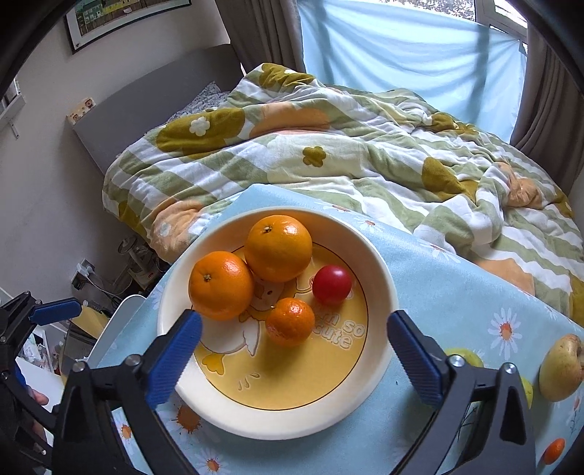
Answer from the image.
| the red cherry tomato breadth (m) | 0.030 |
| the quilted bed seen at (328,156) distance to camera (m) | 0.560 |
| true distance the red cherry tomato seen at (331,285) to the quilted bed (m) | 0.482 |
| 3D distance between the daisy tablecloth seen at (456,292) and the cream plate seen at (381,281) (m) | 0.094 |
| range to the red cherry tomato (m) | 0.169 |
